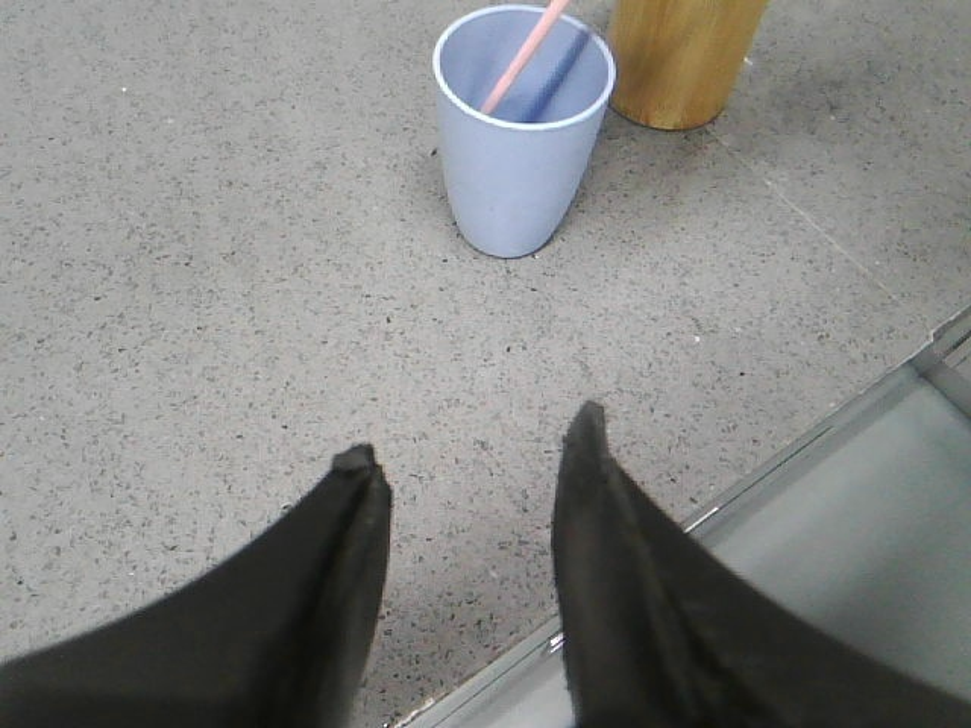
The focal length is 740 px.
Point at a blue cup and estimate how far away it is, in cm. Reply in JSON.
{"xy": [522, 132], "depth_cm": 30.2}
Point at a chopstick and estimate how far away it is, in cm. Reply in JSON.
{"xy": [518, 65], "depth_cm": 33.9}
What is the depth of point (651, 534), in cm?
8.9
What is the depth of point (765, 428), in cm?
35.3
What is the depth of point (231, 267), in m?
0.384
